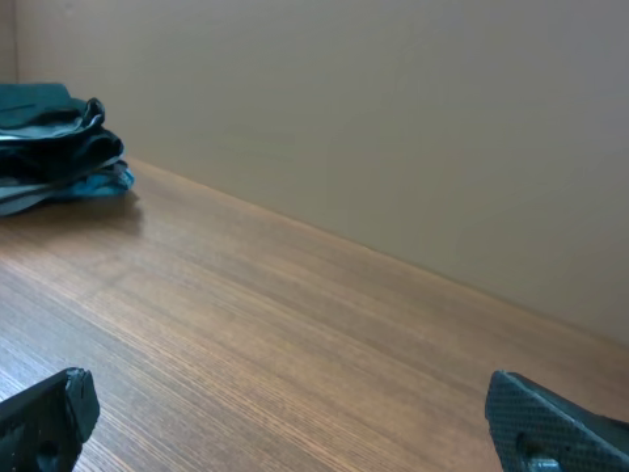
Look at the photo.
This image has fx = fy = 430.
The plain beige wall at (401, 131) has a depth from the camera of 23.1 in.
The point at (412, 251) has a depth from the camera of 25.0 in.
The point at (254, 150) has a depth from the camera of 27.1 in.
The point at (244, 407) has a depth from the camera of 13.0 in.
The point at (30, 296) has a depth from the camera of 15.1 in.
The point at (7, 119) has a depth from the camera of 18.9 in.
